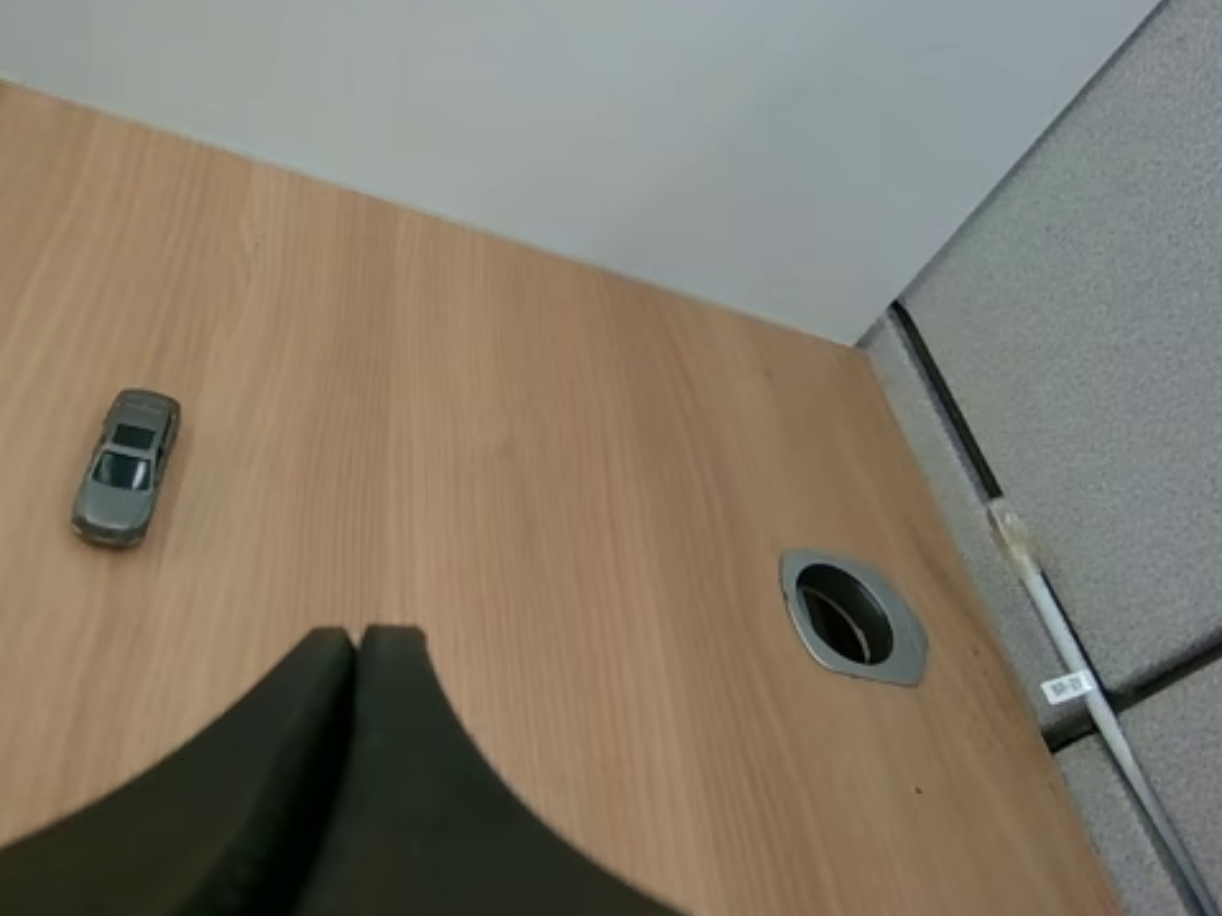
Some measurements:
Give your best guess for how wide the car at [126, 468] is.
26 millimeters

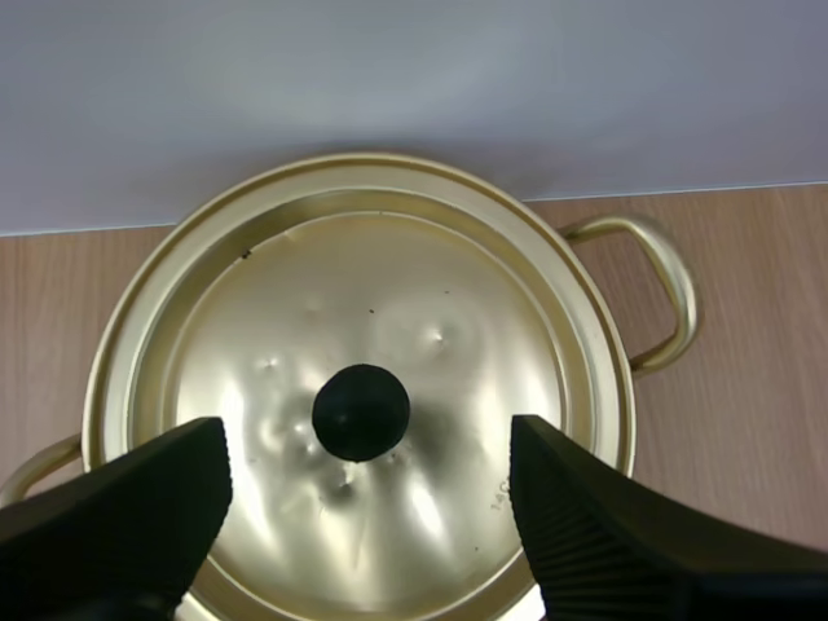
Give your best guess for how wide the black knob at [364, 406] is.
31 millimeters

